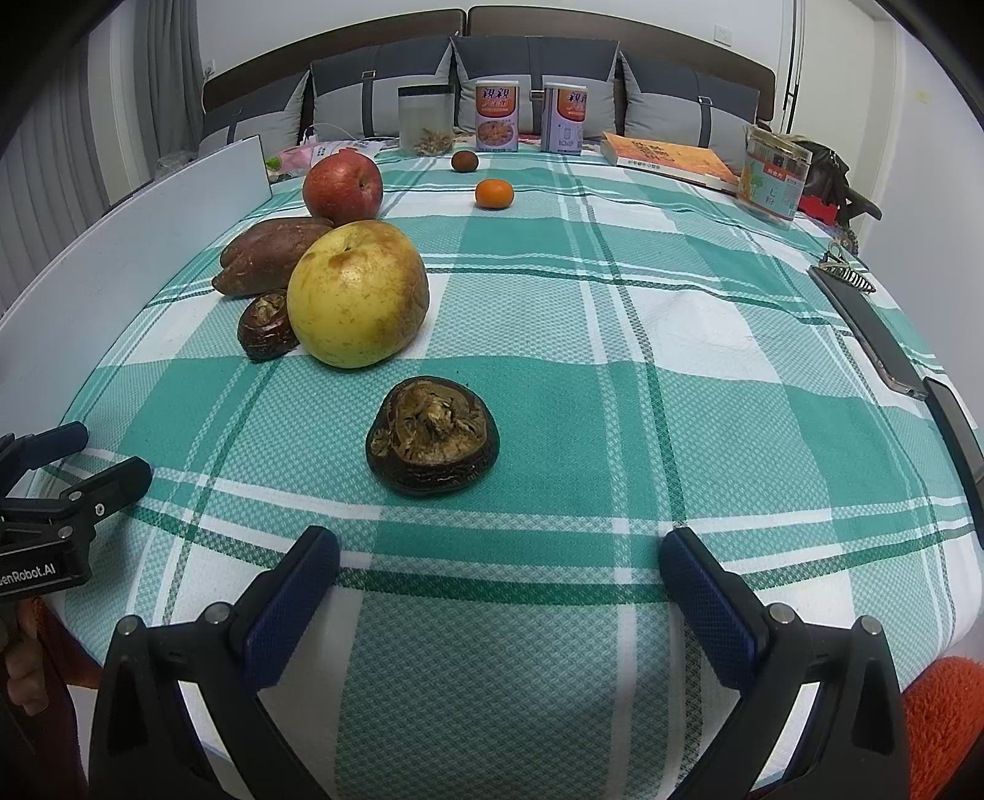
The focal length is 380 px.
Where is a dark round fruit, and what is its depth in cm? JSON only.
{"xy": [432, 440], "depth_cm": 10.7}
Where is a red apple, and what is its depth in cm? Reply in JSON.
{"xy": [343, 187], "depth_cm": 22.5}
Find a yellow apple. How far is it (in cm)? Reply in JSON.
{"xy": [357, 293], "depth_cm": 12.7}
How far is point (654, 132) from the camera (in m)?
0.945
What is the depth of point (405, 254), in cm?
13.9
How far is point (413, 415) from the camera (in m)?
0.112
